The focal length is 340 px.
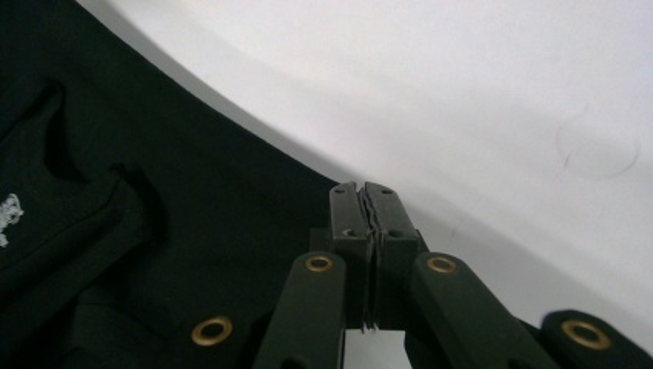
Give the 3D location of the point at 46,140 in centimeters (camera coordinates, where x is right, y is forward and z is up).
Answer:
(-20.2, 24.1, 3.2)

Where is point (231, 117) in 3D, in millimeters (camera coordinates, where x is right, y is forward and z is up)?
(-59, 211, 42)

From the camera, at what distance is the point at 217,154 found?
0.206m

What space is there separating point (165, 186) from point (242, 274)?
0.079 metres

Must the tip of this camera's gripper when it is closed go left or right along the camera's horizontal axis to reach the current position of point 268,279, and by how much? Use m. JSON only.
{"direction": "left", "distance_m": 0.040}

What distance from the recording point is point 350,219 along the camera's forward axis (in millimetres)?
88

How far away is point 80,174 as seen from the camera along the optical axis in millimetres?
232

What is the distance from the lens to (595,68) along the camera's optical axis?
163 millimetres

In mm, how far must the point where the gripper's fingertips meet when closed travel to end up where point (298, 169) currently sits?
77

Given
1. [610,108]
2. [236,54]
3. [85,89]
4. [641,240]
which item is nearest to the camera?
[641,240]

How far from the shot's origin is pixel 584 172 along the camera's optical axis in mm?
145

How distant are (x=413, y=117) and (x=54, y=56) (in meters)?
0.292

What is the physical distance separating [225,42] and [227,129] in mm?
77

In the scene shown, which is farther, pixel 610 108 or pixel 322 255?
pixel 610 108

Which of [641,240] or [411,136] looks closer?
[641,240]

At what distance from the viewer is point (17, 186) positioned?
22.7cm

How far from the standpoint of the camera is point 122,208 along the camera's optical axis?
0.207 meters

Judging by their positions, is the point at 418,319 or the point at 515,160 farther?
the point at 515,160

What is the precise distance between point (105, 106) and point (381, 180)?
213 millimetres

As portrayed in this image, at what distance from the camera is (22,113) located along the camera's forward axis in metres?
0.256

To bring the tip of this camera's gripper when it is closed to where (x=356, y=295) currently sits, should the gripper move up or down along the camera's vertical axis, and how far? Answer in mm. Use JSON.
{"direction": "down", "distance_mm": 20}

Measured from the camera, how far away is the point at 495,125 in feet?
0.542

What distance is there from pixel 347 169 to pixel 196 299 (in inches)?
4.32

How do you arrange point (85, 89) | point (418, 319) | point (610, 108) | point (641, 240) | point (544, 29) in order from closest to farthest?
point (418, 319) < point (641, 240) < point (610, 108) < point (544, 29) < point (85, 89)

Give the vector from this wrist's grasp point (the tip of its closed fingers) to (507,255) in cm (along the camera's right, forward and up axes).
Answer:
(6.8, 2.8, -2.4)

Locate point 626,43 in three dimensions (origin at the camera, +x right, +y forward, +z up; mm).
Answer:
(148, 164, 69)

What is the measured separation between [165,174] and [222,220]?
0.180 feet
